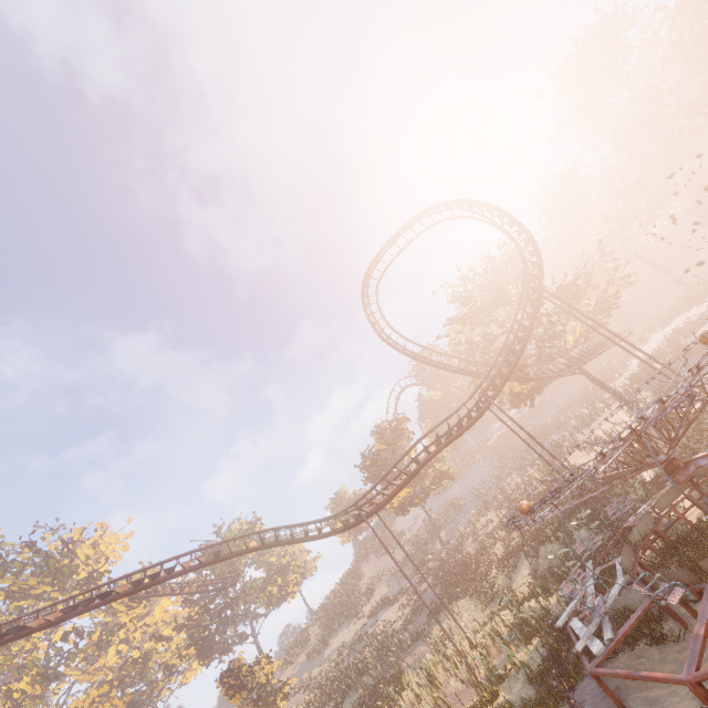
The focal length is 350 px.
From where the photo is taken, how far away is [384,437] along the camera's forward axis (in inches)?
1687

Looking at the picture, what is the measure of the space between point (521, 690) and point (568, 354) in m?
26.7

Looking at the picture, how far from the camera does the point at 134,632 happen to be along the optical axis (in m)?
45.3

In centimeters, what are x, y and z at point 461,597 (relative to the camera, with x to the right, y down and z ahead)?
(833, 1883, 2733)

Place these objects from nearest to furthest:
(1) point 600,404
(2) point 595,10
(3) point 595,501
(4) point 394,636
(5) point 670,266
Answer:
(3) point 595,501 → (4) point 394,636 → (1) point 600,404 → (2) point 595,10 → (5) point 670,266

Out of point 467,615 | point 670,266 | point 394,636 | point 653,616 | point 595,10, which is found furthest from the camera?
point 670,266

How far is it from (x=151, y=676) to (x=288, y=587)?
16.9m

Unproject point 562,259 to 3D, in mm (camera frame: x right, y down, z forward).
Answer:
(35675, -16182, 60562)

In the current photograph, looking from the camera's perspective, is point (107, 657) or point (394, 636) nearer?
point (394, 636)

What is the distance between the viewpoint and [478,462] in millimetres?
67062

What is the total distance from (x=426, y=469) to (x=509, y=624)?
22.4 m

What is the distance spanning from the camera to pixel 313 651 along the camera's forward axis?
146 ft

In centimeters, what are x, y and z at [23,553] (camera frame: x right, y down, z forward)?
(-4346, 2628, 4659)

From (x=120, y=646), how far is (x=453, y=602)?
41.5m

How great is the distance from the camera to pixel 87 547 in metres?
43.6

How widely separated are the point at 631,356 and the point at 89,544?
243ft

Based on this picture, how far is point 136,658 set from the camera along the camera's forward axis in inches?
1608

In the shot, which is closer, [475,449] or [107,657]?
[107,657]

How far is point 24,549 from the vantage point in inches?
1660

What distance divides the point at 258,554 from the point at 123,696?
900 inches

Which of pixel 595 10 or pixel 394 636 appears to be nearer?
pixel 394 636

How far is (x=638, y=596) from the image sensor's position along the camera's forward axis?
1197 centimetres

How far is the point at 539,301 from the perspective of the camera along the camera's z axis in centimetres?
2305
